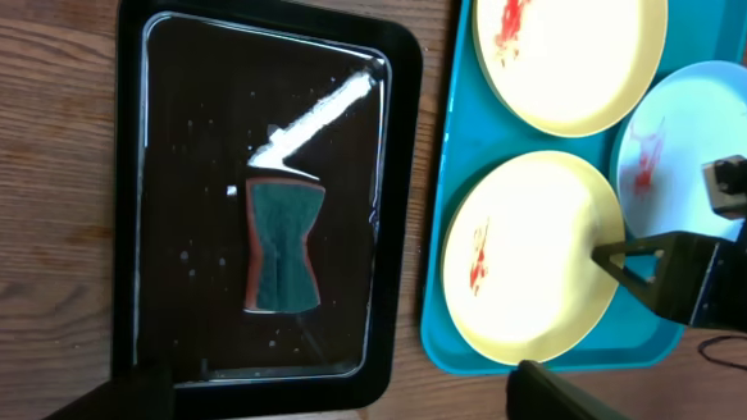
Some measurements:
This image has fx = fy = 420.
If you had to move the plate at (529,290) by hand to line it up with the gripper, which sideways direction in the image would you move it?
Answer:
left
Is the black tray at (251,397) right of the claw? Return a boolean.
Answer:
False
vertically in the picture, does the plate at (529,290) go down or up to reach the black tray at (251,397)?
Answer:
down
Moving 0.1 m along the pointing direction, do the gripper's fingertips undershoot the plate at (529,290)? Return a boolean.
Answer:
True
